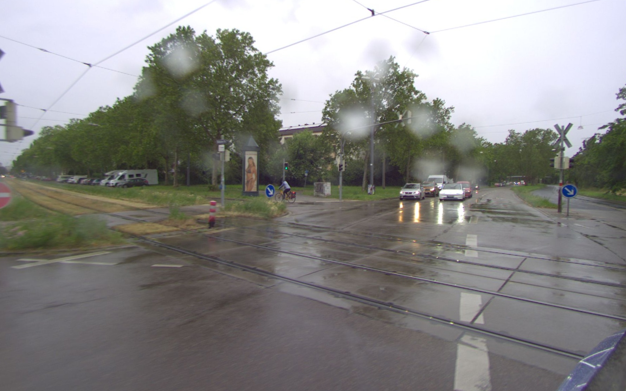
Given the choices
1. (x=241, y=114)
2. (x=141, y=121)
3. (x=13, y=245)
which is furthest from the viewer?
(x=141, y=121)

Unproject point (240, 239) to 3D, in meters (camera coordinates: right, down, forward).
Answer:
(-1.77, 1.03, 8.56)

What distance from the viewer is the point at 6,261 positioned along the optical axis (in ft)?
19.7

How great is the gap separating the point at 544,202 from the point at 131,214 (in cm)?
2231

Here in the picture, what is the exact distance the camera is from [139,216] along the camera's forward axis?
505 inches

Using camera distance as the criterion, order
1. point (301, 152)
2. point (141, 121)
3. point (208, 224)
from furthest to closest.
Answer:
1. point (301, 152)
2. point (141, 121)
3. point (208, 224)

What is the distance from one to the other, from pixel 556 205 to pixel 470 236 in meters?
15.2

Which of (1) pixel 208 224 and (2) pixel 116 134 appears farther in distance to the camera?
(2) pixel 116 134

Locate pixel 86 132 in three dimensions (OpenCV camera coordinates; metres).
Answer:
(-43.50, -11.64, 66.51)

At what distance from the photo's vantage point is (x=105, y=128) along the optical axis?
57.4m

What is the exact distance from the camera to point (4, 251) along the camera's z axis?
6.76 meters

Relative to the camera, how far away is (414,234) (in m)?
9.61

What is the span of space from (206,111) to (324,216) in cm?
2243

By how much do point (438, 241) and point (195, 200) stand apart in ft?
48.7

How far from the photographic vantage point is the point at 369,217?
13.3 m

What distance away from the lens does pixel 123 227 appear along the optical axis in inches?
393

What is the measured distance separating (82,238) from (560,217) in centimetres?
1649

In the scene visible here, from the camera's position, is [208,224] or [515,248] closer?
[515,248]

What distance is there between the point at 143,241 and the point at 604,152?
153 feet

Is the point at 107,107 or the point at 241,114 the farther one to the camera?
the point at 107,107

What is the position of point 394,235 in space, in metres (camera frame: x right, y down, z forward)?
(2.18, 1.02, 9.38)

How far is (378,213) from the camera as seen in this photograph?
15.0 m

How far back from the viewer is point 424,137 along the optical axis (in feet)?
154
